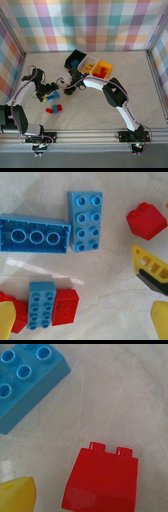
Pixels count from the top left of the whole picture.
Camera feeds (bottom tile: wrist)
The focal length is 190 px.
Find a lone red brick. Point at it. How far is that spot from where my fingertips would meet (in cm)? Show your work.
Where the fingertips would meet: at (101, 486), depth ≈ 9.3 cm
Lone red brick: at (101, 487), depth ≈ 8.6 cm
Ahead = object depth - fingertip depth = 8.6 - 9.3 = -0.7 cm
Right of the fingertips ≈ 0.0 cm
Down from the fingertips ≈ -0.2 cm
Straight-line distance = √(ahead² + right² + down²) = √((-0.7)² + 0.0² + (-0.2)²) = 0.7 cm
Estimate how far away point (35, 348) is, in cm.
11.9
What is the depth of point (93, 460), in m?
0.10
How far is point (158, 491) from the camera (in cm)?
10.9
